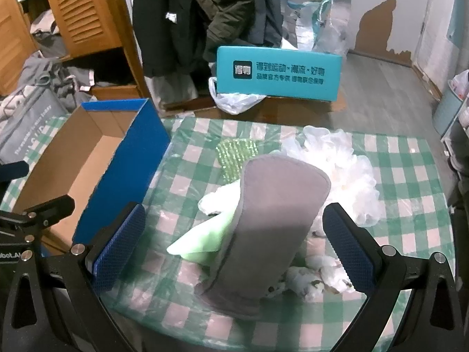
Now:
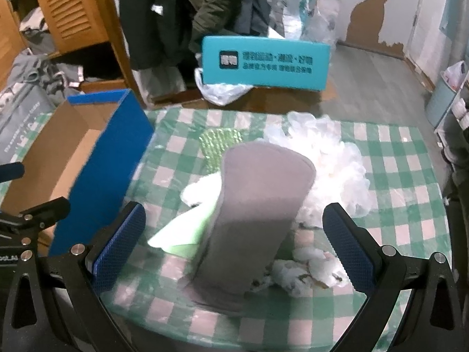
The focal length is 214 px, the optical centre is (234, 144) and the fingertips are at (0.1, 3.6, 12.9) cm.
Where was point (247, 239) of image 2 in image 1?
[266, 247]
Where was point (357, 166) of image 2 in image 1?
[368, 178]
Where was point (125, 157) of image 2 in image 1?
[143, 165]
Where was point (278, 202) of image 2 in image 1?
[294, 213]
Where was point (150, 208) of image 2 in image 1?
[167, 216]
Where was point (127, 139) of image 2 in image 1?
[145, 147]
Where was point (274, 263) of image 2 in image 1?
[288, 270]
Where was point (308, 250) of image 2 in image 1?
[320, 258]
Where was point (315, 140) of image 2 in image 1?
[330, 154]
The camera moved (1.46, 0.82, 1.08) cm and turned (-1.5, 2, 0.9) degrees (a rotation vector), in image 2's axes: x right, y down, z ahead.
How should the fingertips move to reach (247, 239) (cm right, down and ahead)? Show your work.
Same point in image 1: (266, 247)
Lens distortion: too large to triangulate
Estimated depth ≈ 19.7 cm
Right of the camera ≈ 1.3 cm
Down from the camera ≈ 9.4 cm
From the fingertips = (right, down, depth) − fingertips = (1.3, 9.4, 19.7) − (0.1, 3.6, 12.9) = (1.2, 5.8, 6.8) cm
If I closed now, would that point be between the fingertips? no
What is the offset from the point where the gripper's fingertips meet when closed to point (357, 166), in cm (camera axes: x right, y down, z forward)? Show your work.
Same point in image 1: (368, 178)
Lens distortion: too large to triangulate
Estimated depth ≈ 23.1 cm
Right of the camera ≈ 15.1 cm
Down from the camera ≈ 2.7 cm
From the fingertips = (right, down, depth) − fingertips = (15.1, 2.7, 23.1) − (0.1, 3.6, 12.9) = (15.0, -0.9, 10.2) cm
If I closed now, would that point be between the fingertips? no
